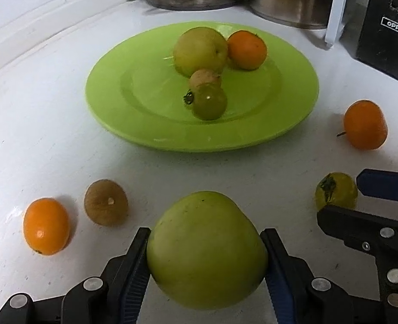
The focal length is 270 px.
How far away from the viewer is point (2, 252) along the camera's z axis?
0.143 m

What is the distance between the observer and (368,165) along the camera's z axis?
0.182 metres

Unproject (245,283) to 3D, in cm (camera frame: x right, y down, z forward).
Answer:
(1.6, 4.2, 8.5)

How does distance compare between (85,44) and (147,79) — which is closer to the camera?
(147,79)

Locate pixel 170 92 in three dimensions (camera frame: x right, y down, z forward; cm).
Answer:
(-2.6, -6.3, 23.5)

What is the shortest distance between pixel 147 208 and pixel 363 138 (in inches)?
6.58

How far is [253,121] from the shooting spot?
0.639 feet

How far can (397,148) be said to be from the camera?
19.3cm

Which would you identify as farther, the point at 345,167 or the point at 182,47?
the point at 182,47

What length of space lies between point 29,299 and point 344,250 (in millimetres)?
165

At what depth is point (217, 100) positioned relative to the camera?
7.69 inches

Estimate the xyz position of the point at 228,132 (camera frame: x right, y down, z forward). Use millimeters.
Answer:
(21, -21, 186)

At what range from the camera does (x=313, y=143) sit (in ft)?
0.647

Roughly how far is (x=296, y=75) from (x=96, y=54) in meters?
0.248

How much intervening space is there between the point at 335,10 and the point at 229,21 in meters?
0.167

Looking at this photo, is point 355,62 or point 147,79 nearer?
point 147,79

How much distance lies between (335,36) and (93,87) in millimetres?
288

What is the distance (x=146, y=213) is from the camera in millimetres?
164

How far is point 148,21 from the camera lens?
0.371 meters

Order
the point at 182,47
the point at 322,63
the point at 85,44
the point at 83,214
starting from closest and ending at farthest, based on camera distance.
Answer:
the point at 83,214
the point at 182,47
the point at 322,63
the point at 85,44

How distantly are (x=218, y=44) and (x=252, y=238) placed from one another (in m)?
0.186

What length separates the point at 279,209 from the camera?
0.534 ft

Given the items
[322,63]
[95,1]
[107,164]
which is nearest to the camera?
[107,164]
